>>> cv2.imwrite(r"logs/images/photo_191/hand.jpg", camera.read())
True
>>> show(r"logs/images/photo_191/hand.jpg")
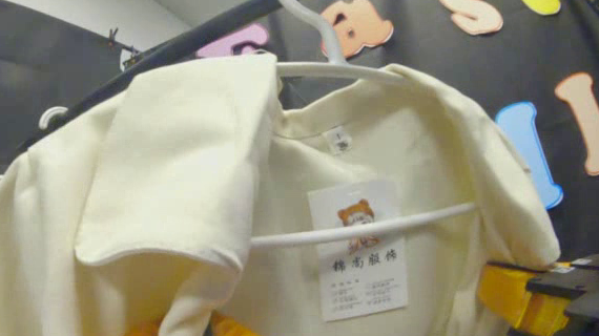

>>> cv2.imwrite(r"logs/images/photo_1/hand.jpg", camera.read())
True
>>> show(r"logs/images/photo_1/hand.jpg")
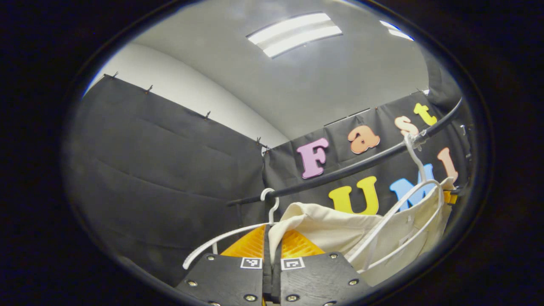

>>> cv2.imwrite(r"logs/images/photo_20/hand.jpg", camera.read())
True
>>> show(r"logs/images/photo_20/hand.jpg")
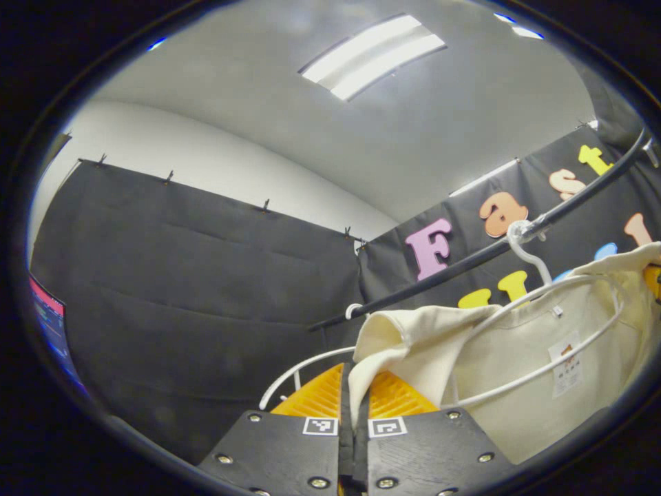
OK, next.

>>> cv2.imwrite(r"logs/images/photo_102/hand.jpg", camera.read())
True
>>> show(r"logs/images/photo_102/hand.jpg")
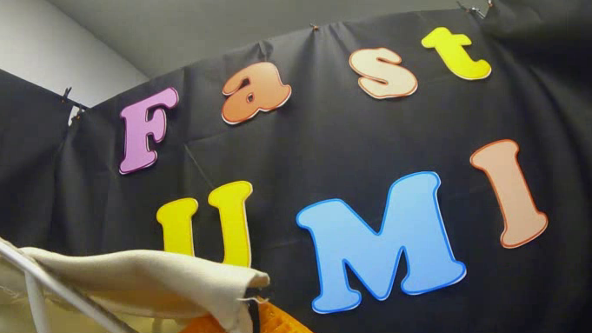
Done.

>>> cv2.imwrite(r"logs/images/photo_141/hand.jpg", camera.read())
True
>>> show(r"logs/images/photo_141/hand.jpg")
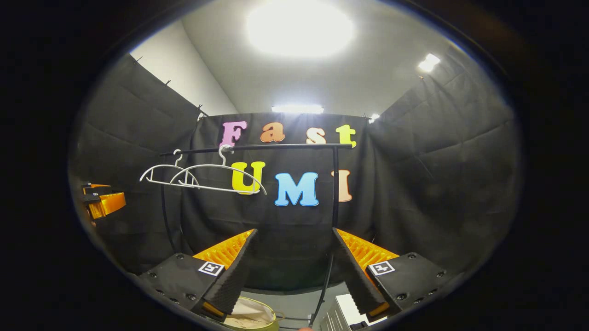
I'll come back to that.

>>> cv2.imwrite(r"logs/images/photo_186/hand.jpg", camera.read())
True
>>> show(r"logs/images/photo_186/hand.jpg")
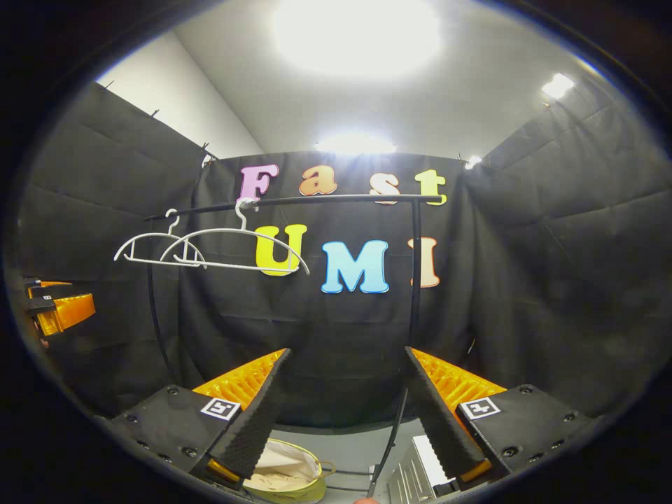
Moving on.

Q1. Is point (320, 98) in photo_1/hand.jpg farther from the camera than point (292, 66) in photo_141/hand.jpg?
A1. Yep

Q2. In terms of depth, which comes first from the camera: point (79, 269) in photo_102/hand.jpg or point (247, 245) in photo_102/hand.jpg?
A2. Point (79, 269) in photo_102/hand.jpg

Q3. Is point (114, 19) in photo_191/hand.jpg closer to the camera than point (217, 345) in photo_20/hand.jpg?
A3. Nope

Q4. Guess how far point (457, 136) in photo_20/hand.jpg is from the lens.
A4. 176.3cm

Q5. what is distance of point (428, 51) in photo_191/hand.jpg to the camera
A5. 84.0cm

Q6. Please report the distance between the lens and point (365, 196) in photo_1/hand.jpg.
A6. 62.8cm

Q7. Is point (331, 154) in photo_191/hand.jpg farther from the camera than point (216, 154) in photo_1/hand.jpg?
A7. Nope

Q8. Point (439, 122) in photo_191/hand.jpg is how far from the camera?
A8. 21.1cm

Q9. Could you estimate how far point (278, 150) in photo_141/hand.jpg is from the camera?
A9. 125.6cm

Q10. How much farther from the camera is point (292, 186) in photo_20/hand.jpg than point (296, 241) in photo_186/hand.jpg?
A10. 74.6cm

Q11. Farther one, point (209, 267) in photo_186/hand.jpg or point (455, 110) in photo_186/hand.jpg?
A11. Point (455, 110) in photo_186/hand.jpg

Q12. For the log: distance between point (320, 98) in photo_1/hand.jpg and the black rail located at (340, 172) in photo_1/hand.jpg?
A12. 237.2cm

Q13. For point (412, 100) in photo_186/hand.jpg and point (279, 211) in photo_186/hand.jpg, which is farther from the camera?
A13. Point (412, 100) in photo_186/hand.jpg

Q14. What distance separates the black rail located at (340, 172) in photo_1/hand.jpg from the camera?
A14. 21.6cm

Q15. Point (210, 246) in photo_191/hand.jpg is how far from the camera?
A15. 9.3cm

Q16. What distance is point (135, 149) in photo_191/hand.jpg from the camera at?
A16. 11.4cm

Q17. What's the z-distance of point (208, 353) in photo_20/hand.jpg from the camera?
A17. 62.8cm

